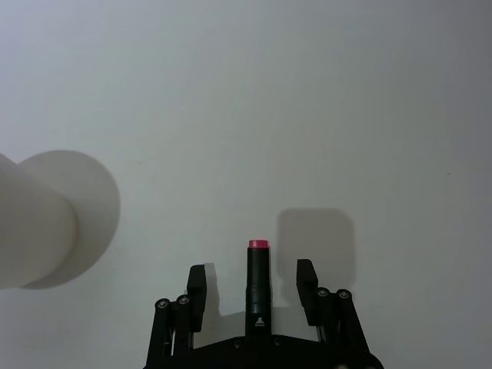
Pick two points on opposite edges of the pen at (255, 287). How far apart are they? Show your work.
Physical size ≈ 1.5 cm
Endpoints: (246, 287), (270, 287)
Apparent size = 270 − 246 = 24 px
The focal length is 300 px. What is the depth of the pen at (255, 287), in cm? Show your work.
Depth = focal length × physical size / apparent size = 300 × 1.5 / 24 = 18.8 cm
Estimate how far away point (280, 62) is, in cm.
23.6
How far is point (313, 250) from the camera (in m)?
0.201
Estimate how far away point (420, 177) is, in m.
0.216
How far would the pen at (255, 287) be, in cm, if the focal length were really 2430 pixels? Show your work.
Depth = focal length × physical size / apparent size = 2430 × 1.5 / 24 = 151.9 cm
